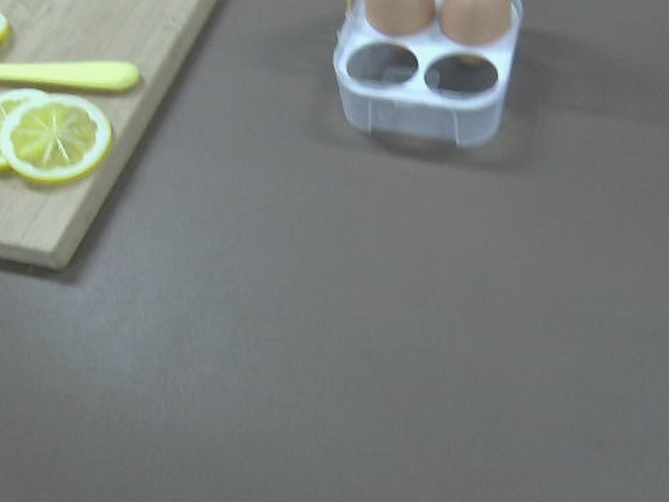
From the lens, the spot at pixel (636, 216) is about 351 millimetres away.
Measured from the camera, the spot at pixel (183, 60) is 460 millimetres away.
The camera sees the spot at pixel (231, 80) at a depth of 444 millimetres.
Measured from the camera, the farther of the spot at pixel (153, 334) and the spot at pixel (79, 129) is the spot at pixel (79, 129).
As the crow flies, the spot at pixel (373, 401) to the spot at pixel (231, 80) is 242 millimetres.
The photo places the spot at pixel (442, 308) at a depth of 332 millimetres.
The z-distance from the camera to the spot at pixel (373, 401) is 308 millimetres.
